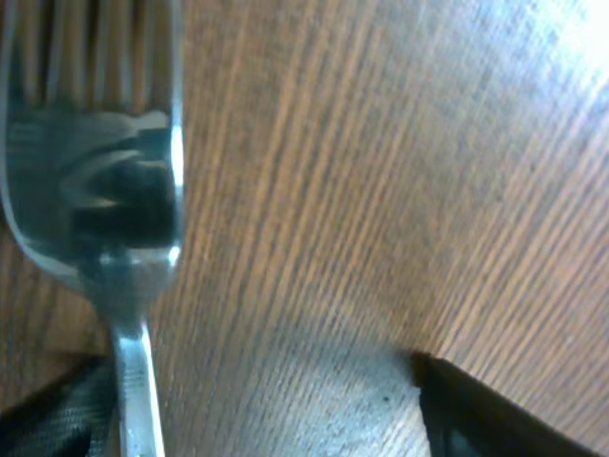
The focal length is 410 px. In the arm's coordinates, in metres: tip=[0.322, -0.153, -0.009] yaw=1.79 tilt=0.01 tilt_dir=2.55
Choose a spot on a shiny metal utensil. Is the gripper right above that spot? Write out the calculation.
Shiny metal utensil: at (90, 88)
Spot straight below the gripper: (261, 372)
Offset right in the picture: about -0.027 m
Offset up in the picture: about 0.064 m
Picture right, in the arm's axes = (cos(yaw), sin(yaw)) = (cos(1.79), sin(1.79)) = (-0.217, 0.976)
Picture up, in the arm's axes = (-sin(yaw), cos(yaw)) = (-0.976, -0.217)
Move = offset right * picture right + offset up * picture up = -0.027 * (-0.217, 0.976) + 0.064 * (-0.976, -0.217) = (-0.057, -0.040) m
Target = tip + move = (0.322, -0.153) + (-0.057, -0.040) = (0.265, -0.193) m
Distance to move = sqrt((-0.057)^2 + (-0.040)^2) = 0.070 m
Lined up (within 0.02 m)? 0.070 >= 0.02, so no
